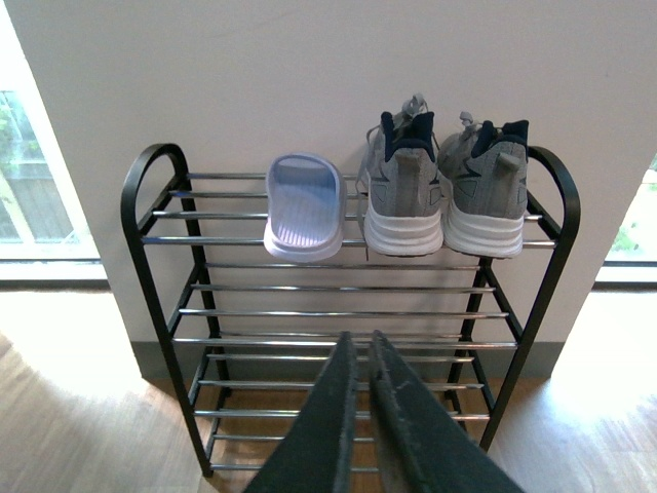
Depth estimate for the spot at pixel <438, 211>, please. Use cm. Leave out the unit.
38.7
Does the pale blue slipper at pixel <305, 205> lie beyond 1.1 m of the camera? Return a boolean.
False
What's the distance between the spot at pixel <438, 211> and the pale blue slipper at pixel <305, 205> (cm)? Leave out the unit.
16.1
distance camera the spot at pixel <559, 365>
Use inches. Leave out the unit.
39.7
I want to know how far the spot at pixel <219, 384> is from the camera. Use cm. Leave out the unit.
68.6
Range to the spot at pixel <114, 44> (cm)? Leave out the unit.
51.7
